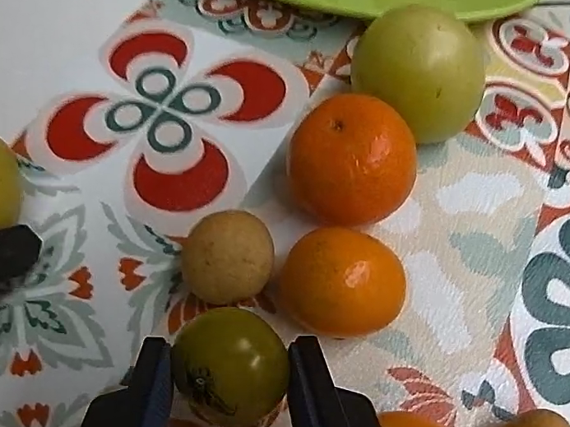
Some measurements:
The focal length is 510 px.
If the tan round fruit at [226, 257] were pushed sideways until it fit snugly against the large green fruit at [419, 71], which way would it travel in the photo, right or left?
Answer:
right
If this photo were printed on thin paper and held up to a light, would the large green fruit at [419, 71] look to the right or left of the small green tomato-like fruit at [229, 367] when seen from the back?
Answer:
left
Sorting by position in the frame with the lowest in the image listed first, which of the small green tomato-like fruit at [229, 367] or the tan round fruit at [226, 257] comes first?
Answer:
the small green tomato-like fruit
